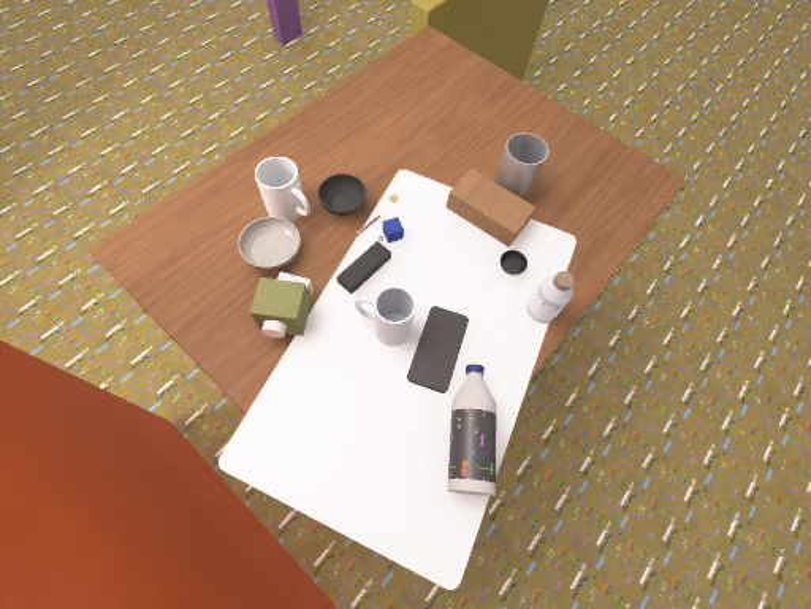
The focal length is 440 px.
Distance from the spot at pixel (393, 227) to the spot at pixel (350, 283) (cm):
14.0
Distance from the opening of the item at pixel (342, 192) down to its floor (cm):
3.3
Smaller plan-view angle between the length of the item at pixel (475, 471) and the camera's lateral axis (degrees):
84
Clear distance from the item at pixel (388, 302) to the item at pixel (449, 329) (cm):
1.8
